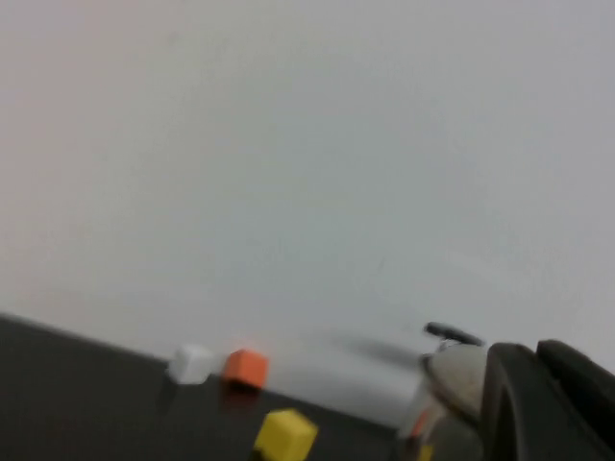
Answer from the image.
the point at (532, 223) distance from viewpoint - 663 mm.
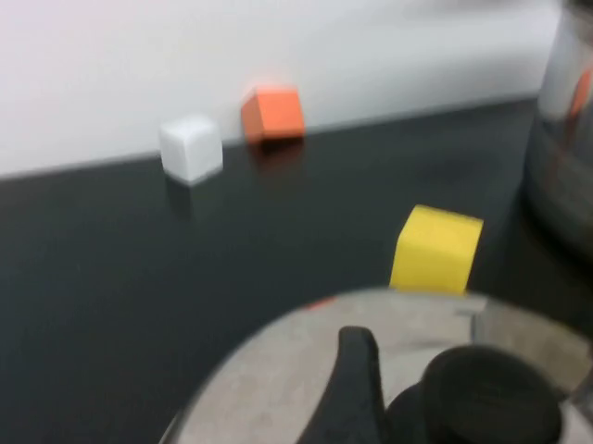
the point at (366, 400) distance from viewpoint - 83 mm.
